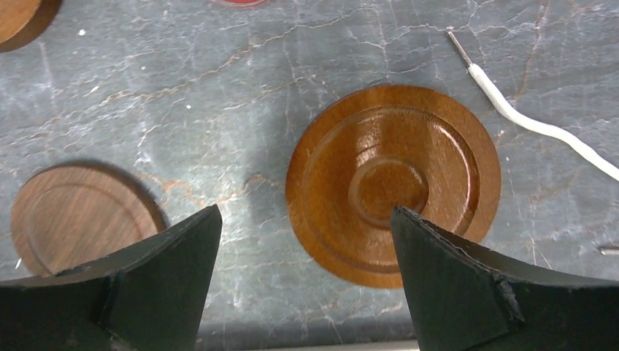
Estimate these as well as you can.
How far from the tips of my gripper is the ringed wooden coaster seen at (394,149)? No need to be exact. Around 5 cm
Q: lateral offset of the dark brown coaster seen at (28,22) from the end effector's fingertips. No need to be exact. 13 cm left
